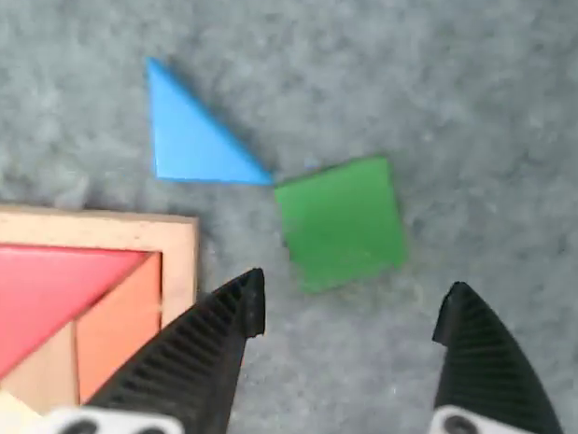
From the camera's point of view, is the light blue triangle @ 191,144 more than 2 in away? Yes
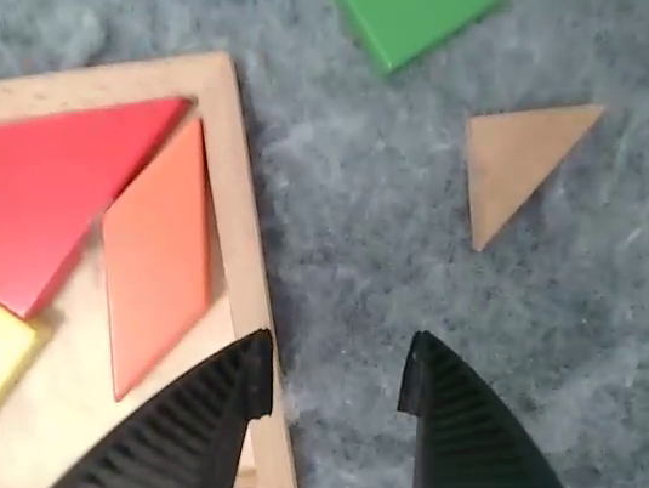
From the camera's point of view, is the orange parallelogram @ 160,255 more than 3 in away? Yes
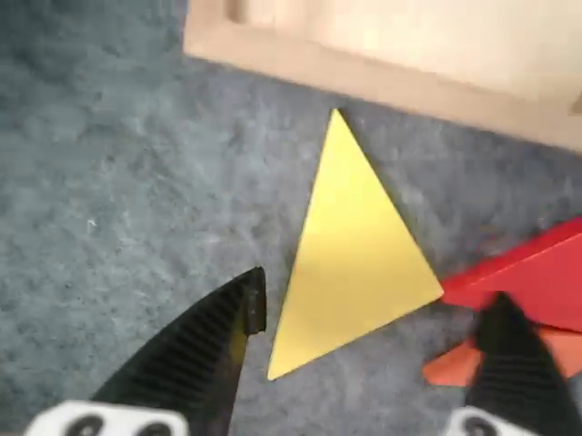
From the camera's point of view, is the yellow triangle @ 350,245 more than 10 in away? No
